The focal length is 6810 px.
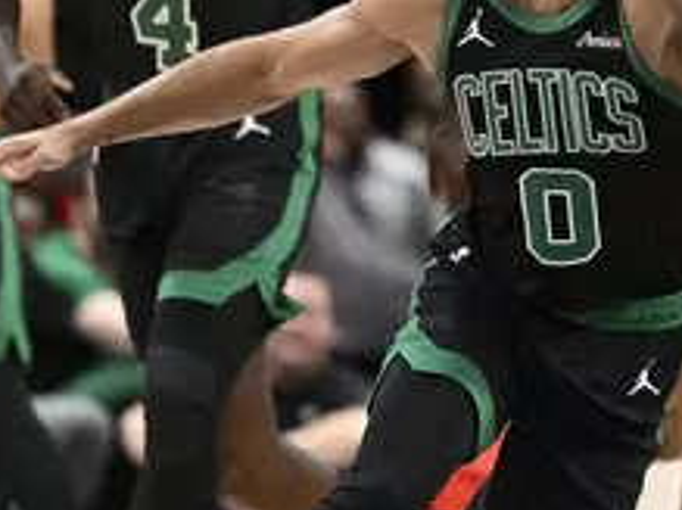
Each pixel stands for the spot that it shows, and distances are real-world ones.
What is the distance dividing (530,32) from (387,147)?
15716mm

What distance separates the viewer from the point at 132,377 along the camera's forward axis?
2350cm

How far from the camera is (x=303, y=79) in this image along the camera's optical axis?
37.4 feet

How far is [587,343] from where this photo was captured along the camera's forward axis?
37.7ft

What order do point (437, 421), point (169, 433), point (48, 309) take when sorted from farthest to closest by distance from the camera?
point (48, 309)
point (169, 433)
point (437, 421)

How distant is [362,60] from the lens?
11.4 m

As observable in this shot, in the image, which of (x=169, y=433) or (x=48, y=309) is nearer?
(x=169, y=433)

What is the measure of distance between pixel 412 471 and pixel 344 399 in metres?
12.0

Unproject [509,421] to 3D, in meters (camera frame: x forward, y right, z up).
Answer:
(11.56, 0.29, -0.28)

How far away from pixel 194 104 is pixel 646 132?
0.76m

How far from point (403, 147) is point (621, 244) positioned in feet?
52.7

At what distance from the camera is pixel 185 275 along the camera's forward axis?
13467mm

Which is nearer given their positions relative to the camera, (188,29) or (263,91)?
(263,91)

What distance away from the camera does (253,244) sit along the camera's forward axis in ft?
44.6

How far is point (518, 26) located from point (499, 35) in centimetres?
4

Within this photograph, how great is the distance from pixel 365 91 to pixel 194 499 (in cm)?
1644

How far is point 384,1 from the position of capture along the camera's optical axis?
11399 mm

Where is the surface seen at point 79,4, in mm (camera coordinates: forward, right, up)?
(27567, -1058, 1014)

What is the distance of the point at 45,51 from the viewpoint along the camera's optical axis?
52.9 feet

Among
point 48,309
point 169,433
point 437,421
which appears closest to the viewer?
point 437,421

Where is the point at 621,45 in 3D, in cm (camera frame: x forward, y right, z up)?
(1121, 46, 35)

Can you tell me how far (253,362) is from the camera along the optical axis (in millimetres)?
14109

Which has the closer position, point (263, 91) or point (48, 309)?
point (263, 91)
